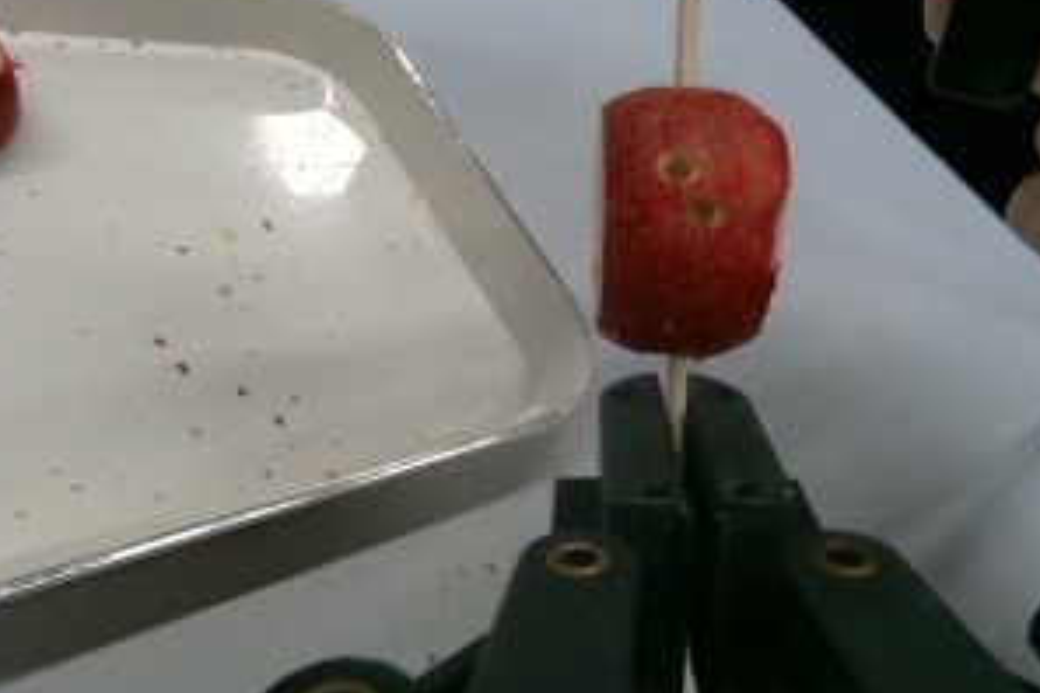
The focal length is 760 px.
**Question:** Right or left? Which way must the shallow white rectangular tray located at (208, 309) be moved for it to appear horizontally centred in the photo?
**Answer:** right

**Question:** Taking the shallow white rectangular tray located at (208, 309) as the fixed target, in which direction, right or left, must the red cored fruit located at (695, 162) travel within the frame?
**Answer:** left

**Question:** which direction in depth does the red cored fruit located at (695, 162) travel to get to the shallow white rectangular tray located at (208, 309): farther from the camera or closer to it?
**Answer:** farther

